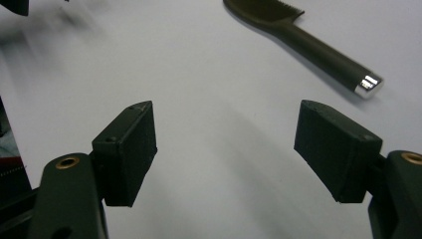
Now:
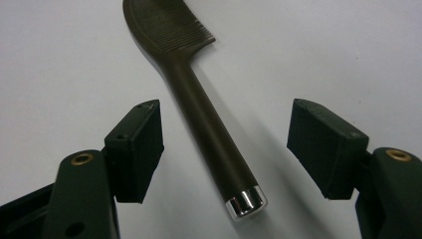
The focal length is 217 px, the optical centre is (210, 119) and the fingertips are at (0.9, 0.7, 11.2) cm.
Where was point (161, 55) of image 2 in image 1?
[271, 25]
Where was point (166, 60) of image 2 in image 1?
[277, 27]
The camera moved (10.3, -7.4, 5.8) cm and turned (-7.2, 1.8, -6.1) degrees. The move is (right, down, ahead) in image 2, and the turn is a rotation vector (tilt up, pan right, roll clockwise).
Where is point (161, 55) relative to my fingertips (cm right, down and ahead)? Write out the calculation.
Match in image 1: (271, 25)
Lens distortion: small
Corrected for the turn = (271, 25) rotated by (7.2, -1.8, 6.1) degrees = (279, -1)
Shift in x = 279 − 161 = 118 px
Pixels from centre = 279 − 210 = 69 px
Depth = (focal length × move right − pixels from centre × move ahead) / shift = (217 × 10.3 − 69 × 5.8) / 118 = (2235.1 − 400.2) / 118 = 1834.9 / 118 = 15.6 cm
Right of the camera = (x − centre x) × depth / focal length = (161 − 210) × 15.6 / 217 = -3.5 cm
Down from the camera = (y − centre y) × depth / focal length = (55 − 119) × 15.6 / 217 = -4.6 cm
Offset = (right, down, depth) − fingertips = (-3.5, -4.6, 15.6) − (0.9, 0.7, 11.2) = (-4.4, -5.3, 4.4) cm
Would closing now pinch that exact spot? no
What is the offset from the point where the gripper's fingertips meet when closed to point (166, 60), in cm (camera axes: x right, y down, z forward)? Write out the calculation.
Match in image 1: (277, 27)
Lens distortion: small
Corrected for the turn = (277, 27) rotated by (7.2, -1.8, 6.1) degrees = (285, 2)
Shift in x = 285 − 166 = 119 px
Pixels from centre = 285 − 210 = 75 px
Depth = (focal length × move right − pixels from centre × move ahead) / shift = (217 × 10.3 − 75 × 5.8) / 119 = (2235.1 − 435) / 119 = 1800.1 / 119 = 15.1 cm
Right of the camera = (x − centre x) × depth / focal length = (166 − 210) × 15.1 / 217 = -3.1 cm
Down from the camera = (y − centre y) × depth / focal length = (60 − 119) × 15.1 / 217 = -4.1 cm
Offset = (right, down, depth) − fingertips = (-3.1, -4.1, 15.1) − (0.9, 0.7, 11.2) = (-4.0, -4.8, 3.9) cm
Would closing now pinch that exact spot? no
